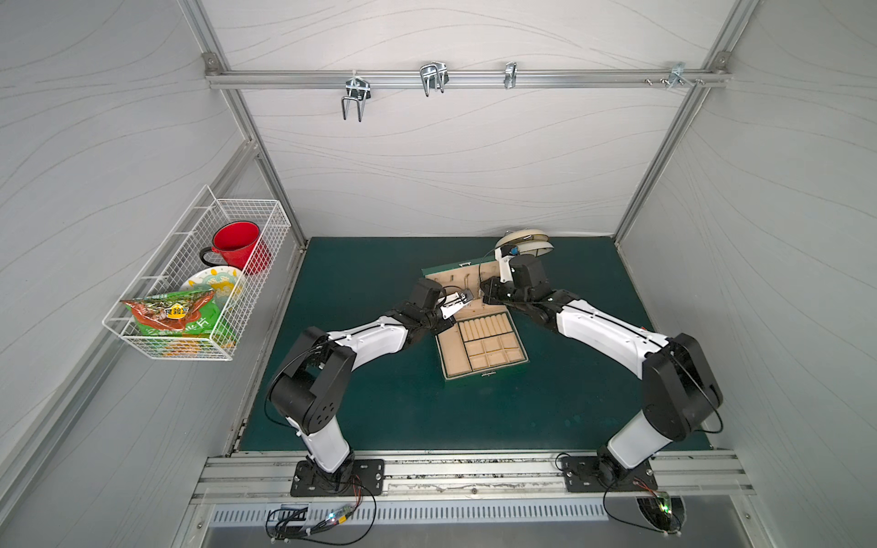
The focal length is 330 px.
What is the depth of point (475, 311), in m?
0.982
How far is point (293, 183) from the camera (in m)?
1.079
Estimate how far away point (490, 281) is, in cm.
77.8
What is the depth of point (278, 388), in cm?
48.3
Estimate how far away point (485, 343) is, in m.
0.916
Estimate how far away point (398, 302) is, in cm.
74.8
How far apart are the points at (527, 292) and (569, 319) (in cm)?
10.3
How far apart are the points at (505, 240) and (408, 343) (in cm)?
47.7
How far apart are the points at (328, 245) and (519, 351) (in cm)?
77.4
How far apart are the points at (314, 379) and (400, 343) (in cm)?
18.7
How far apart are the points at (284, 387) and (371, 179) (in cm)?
74.8
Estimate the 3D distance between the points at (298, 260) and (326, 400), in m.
0.877
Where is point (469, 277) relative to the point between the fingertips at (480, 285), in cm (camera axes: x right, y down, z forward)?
-2.7, -2.0, 2.7
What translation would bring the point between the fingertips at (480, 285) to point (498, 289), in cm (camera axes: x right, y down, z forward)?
3.2, 0.6, -10.0
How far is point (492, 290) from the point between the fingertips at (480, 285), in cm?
10.9
